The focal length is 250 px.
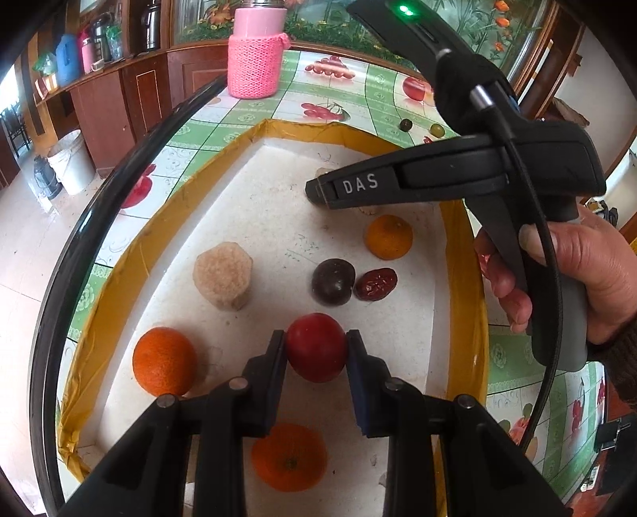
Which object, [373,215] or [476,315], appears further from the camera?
[373,215]

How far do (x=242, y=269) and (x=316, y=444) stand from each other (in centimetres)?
8.9

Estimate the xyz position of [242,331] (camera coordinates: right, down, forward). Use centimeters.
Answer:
(-4.0, 3.2, 13.0)

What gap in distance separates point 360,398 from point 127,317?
0.12m

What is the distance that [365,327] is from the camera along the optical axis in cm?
14.5

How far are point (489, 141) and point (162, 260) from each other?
0.17 meters

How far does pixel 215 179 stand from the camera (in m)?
0.16

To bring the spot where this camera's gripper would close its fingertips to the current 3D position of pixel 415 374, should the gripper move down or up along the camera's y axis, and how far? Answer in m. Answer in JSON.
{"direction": "down", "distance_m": 0.028}

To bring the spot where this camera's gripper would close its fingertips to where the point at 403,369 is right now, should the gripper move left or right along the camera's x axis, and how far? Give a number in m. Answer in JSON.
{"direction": "right", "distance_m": 0.055}

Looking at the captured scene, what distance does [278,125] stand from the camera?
0.621 feet

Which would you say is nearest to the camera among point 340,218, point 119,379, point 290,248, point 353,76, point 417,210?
point 119,379

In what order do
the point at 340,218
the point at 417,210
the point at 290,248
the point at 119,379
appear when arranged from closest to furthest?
the point at 119,379 → the point at 290,248 → the point at 340,218 → the point at 417,210

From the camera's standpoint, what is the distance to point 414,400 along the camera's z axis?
66 mm

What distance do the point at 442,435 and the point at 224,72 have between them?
0.56 meters

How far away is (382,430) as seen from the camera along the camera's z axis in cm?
6.2

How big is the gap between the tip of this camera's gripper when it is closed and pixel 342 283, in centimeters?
3.4

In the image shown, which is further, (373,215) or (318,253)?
(373,215)

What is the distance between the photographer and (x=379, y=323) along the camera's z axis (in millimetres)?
148

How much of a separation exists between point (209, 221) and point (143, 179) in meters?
0.09

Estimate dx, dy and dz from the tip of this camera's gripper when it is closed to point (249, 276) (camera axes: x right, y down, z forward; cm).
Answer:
(-3.1, -3.4, -1.5)

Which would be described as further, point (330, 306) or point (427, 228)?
point (427, 228)

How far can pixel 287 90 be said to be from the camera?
306mm

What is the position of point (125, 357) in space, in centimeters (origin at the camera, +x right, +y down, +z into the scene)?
(-10.9, 4.8, 10.3)

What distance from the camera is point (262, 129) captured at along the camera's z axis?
189 millimetres

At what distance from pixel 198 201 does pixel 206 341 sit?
9.1 centimetres

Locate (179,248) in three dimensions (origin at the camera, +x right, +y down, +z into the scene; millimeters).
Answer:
(-89, -17, 144)

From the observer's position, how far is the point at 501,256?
0.10 m
